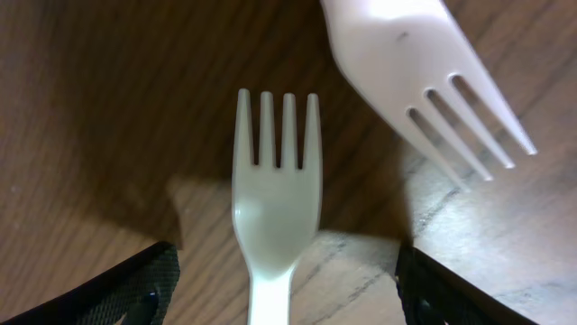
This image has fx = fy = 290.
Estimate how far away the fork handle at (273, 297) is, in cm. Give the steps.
True size ≈ 1.4 cm
Edge pixels: (249, 295), (289, 299)
Size in pixels = √((289 − 249)² + (299 − 295)²) = 40 px
Depth = focal length × true size ÷ size in pixels = 290 × 1.4 ÷ 40 = 10.2 cm
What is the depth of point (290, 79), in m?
0.078
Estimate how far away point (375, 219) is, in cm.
9.1
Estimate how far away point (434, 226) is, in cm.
9.0
